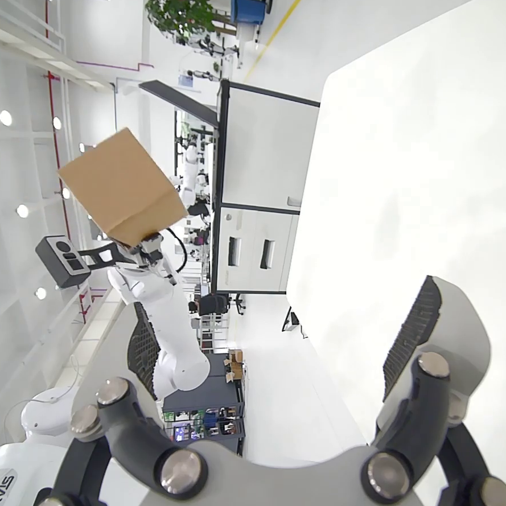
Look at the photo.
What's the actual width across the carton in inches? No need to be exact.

3

